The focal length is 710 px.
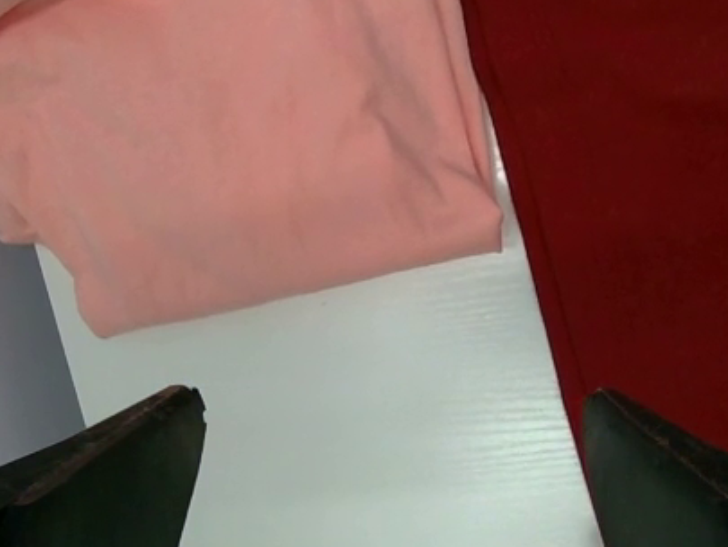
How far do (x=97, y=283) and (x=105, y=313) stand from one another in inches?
0.62

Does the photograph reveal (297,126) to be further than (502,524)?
No

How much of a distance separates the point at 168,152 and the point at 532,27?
15.1cm

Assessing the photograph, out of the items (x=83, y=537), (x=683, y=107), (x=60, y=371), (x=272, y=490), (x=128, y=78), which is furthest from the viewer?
(x=60, y=371)

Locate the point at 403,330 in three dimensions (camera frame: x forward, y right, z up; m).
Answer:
(0.308, 0.018, -0.025)

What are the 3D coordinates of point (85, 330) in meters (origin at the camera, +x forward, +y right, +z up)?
(0.375, -0.145, -0.030)

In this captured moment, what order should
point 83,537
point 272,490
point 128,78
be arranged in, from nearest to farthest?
point 83,537 → point 128,78 → point 272,490

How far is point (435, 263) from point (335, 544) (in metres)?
0.149

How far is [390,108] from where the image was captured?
267 millimetres

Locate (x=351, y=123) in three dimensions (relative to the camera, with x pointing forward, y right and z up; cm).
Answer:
(26.5, -0.4, 5.5)

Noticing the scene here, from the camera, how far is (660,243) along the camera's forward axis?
26.1 cm

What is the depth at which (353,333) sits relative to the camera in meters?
0.318

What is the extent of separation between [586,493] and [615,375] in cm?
5.5

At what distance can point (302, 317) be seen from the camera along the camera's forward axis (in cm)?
32.6

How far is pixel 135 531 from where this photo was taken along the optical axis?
11.6 centimetres

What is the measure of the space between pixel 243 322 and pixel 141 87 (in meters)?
0.113

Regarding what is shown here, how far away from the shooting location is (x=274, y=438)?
342 millimetres

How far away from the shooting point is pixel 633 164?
0.854 feet

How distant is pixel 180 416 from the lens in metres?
0.139

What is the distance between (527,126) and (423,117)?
4.1 cm

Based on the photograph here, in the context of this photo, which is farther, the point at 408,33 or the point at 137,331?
the point at 137,331

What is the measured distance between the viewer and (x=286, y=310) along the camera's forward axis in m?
0.329

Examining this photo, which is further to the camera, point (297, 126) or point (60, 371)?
point (60, 371)
